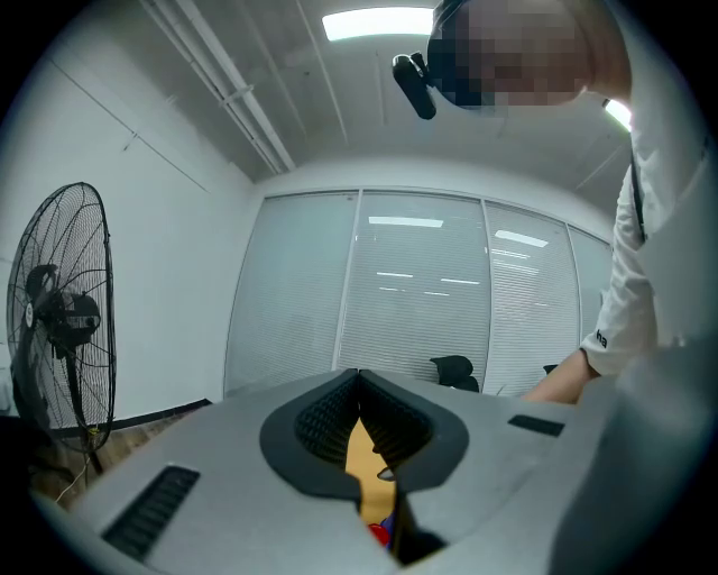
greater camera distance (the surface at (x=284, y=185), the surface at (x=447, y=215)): the surface at (x=284, y=185)
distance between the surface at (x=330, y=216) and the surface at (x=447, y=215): 3 ft
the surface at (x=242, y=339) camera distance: 4 ft
